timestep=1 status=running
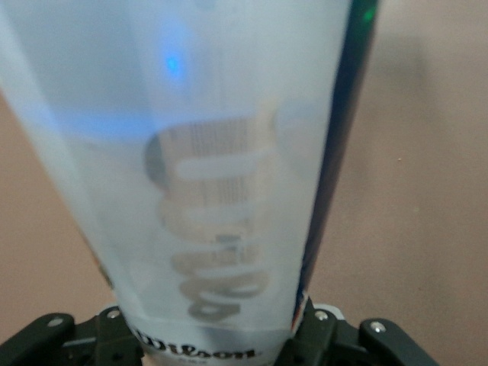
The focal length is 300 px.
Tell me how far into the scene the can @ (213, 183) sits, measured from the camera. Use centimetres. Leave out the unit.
6.4
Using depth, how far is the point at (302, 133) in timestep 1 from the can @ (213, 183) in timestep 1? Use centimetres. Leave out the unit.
2.3
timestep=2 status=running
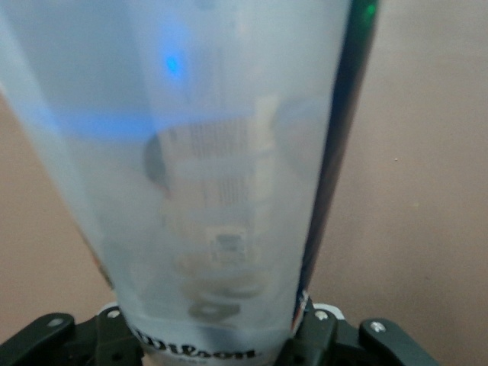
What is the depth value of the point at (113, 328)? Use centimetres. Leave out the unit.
8.8
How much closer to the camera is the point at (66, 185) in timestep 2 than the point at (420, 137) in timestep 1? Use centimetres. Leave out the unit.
20.6
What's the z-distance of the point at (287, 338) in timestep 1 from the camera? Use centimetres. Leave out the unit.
9.2
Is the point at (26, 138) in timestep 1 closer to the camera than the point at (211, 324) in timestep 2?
No
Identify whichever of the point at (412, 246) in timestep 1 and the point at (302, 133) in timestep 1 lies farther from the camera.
point at (412, 246) in timestep 1
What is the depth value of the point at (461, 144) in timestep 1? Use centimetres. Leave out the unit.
26.3
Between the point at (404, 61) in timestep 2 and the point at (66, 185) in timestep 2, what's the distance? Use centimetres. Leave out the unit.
44.9
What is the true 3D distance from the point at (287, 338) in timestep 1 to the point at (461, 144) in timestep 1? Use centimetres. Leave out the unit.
26.4
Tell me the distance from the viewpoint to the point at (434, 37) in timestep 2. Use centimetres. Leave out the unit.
44.5
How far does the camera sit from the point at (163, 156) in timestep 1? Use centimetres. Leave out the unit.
6.0
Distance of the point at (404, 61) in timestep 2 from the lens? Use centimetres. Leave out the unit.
39.5
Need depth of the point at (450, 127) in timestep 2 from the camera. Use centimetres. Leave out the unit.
29.2
